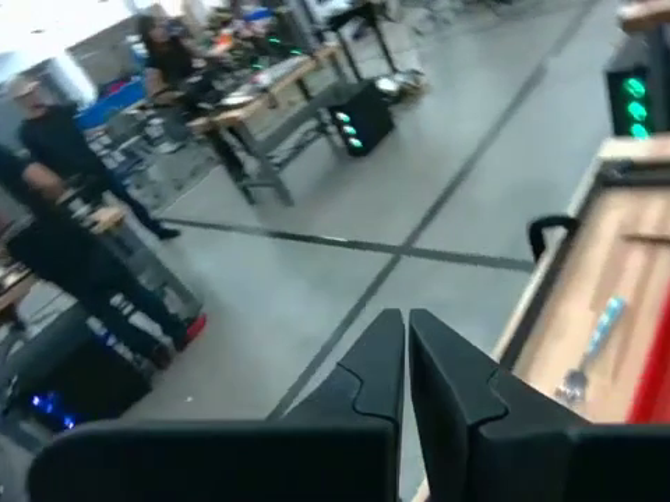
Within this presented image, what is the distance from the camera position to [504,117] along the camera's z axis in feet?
10.635

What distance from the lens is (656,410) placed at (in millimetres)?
540

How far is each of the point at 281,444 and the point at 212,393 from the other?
8.329ft

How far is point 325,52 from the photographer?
365.7 cm

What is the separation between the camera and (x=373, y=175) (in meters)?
3.501

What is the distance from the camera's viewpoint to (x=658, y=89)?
5.484 feet

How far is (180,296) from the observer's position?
3.013 meters

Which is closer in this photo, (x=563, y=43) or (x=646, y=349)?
(x=646, y=349)

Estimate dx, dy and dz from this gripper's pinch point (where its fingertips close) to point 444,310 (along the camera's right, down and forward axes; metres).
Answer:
(0.490, 0.254, 1.950)

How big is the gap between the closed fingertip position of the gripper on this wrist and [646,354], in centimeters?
64.7

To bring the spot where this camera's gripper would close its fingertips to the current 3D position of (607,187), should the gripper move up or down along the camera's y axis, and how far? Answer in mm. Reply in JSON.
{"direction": "up", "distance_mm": 153}

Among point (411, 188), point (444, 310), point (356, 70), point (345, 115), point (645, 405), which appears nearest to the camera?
point (645, 405)

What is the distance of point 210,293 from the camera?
3.218 metres

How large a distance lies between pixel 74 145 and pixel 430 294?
257.1 cm

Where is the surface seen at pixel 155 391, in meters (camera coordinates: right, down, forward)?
(-1.017, 0.800, 2.641)

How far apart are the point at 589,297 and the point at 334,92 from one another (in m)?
3.409

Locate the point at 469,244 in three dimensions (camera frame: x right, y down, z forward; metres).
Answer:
(0.709, -0.033, 2.331)

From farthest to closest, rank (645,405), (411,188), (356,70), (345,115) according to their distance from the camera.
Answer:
1. (356,70)
2. (345,115)
3. (411,188)
4. (645,405)

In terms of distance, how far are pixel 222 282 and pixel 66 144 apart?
1.350m

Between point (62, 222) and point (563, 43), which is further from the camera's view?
point (563, 43)

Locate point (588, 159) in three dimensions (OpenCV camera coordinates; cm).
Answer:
(140.9, -50.9, 240.7)

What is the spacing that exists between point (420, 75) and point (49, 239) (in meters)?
3.668

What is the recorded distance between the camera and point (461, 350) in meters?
0.080

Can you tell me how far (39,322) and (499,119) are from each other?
3.247m

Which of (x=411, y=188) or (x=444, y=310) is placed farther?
(x=411, y=188)

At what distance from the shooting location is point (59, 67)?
4.212 metres

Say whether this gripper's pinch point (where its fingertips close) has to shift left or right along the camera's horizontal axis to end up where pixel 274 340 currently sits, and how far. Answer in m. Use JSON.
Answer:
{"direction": "left", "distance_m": 0.342}
